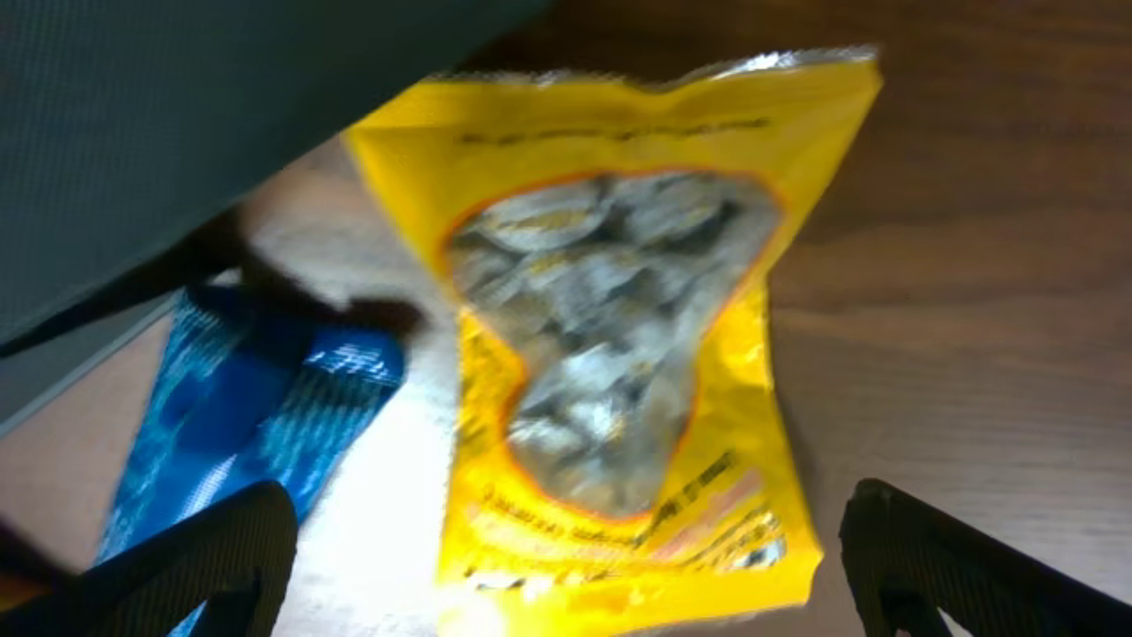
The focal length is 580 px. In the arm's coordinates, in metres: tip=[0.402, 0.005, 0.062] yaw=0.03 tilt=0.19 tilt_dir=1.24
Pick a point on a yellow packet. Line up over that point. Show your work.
Yellow packet: pixel (598, 200)
Going straight down, the gripper lands at: (549, 417)
Offset right in the picture ≈ 0.010 m
Offset up in the picture ≈ 0.051 m
Picture right, in the arm's axes = (cos(yaw), sin(yaw)) = (cos(0.03), sin(0.03)) = (1.000, 0.030)
Picture up, in the arm's axes = (-sin(yaw), cos(yaw)) = (-0.030, 1.000)
Move = offset right × picture right + offset up × picture up = 0.010 × (1.000, 0.030) + 0.051 × (-0.030, 1.000) = (0.008, 0.051) m
New position = tip + move = (0.402, 0.005) + (0.008, 0.051) = (0.410, 0.056) m
Length of the move = √(0.008² + 0.051²) = 0.052 m
Lined up to begin with (within 0.02 m)? 0.052 ≥ 0.02, so no
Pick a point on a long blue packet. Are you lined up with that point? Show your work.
Long blue packet: pixel (276, 381)
Going straight down, the gripper lands at: (549, 417)
Offset right in the picture ≈ -0.067 m
Offset up in the picture ≈ 0.006 m
Picture right, in the arm's axes = (cos(yaw), sin(yaw)) = (cos(0.03), sin(0.03)) = (1.000, 0.030)
Picture up, in the arm's axes = (-sin(yaw), cos(yaw)) = (-0.030, 1.000)
Move = offset right × picture right + offset up × picture up = -0.067 × (1.000, 0.030) + 0.006 × (-0.030, 1.000) = (-0.067, 0.004) m
New position = tip + move = (0.402, 0.005) + (-0.067, 0.004) = (0.335, 0.009) m
Length of the move = √((-0.067)² + 0.004²) = 0.067 m
Lined up (within 0.02 m)? 0.067 ≥ 0.02, so no
